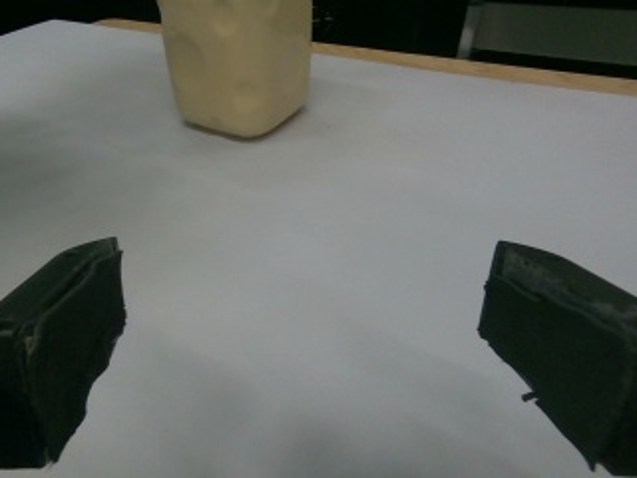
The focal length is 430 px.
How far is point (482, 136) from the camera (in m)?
0.292
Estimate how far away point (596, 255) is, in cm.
20.1
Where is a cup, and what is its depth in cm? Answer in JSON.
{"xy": [241, 66], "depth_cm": 26.5}
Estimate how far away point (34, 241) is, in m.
0.234
